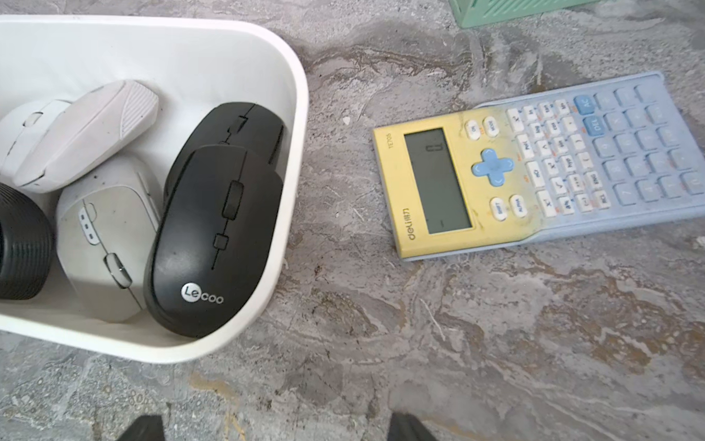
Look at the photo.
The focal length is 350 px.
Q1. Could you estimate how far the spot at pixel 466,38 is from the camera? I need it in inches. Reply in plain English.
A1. Seen from the camera, the spot at pixel 466,38 lies at a depth of 10.7 inches.

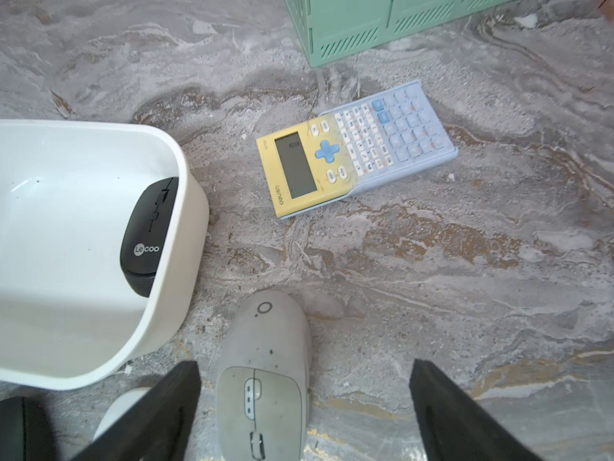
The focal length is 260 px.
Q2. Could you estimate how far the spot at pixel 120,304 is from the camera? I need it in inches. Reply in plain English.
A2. Seen from the camera, the spot at pixel 120,304 lies at a depth of 8.9 inches.

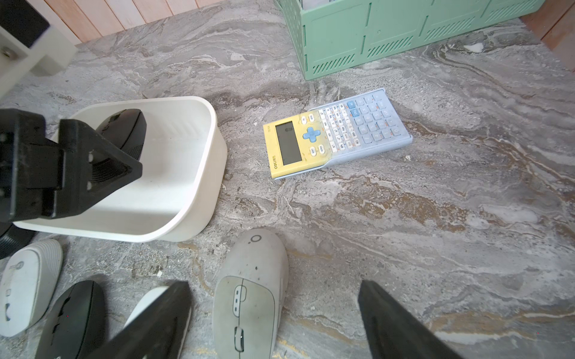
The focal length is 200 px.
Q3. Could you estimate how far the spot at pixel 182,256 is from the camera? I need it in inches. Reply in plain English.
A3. Seen from the camera, the spot at pixel 182,256 lies at a depth of 9.4 inches.

